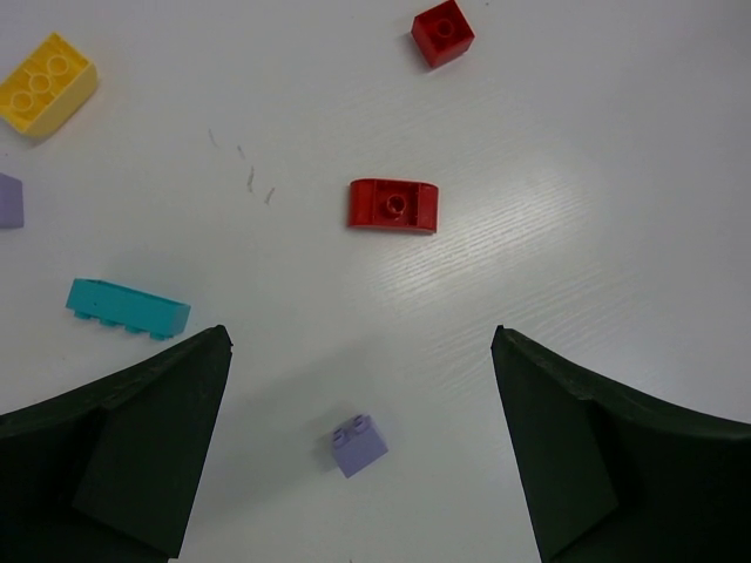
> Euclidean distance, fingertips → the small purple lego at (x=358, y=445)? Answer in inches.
6.5
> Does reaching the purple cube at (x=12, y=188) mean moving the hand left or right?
left
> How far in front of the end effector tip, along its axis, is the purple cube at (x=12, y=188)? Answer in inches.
6.2
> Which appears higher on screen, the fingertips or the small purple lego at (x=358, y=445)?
the fingertips
